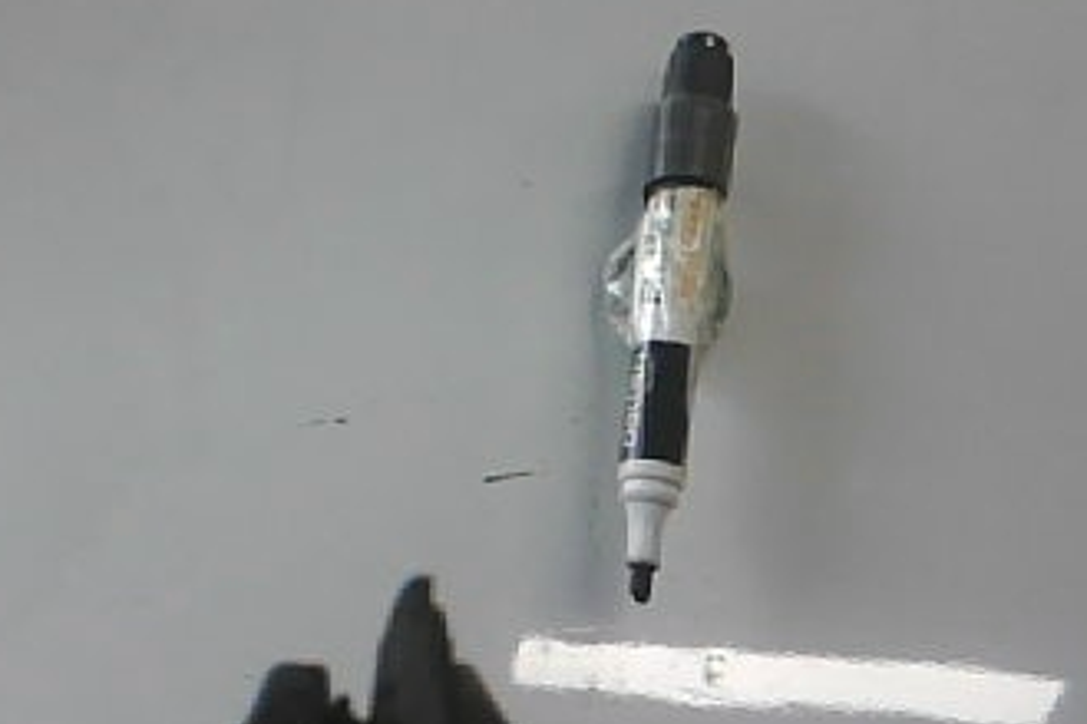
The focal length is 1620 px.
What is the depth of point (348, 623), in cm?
37.5
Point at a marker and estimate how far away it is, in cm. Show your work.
Position in the image: (665, 282)
Endpoints: (624, 315), (723, 319)
Size in pixels = sqrt((723 - 624)^2 + (319 - 315)^2) = 99 px
Physical size ≈ 2.4 cm
Depth = focal length * physical size / size in pixels = 1620 * 2.4 / 99 = 39.3 cm
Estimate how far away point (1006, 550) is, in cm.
37.8
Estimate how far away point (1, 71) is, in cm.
40.8
